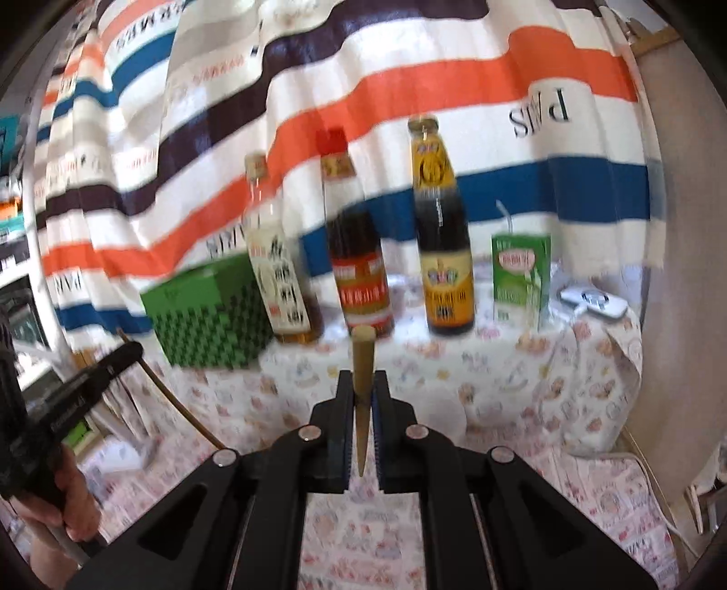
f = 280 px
Distance from the spot at pixel (x=557, y=214) to the spot at pixel (x=375, y=290)? Report lengths in inches.
8.7 in
For the log: distance between the spot at pixel (x=370, y=545) and the spot at pixel (x=505, y=281)? Report lengths in inches.
13.0 in
Who is nearer to the camera, the spot at pixel (x=557, y=214) or the spot at pixel (x=375, y=290)?
the spot at pixel (x=557, y=214)
So how far away from us is the spot at pixel (x=512, y=222) in this picture? Report lengths in inches.
11.4 in
Work out whether the spot at pixel (x=505, y=281) or the spot at pixel (x=370, y=545) is the more distant one.
the spot at pixel (x=505, y=281)
depth from camera for the spot at pixel (x=260, y=357)
Report lengths in inches.
13.9 in
Please compute the straight-line distance between the spot at pixel (x=260, y=357) and the spot at pixel (x=553, y=298). Report lengths in inches.
16.0 in
Let me know the depth of the spot at pixel (x=553, y=298). Report lengths in inches.
12.2 in
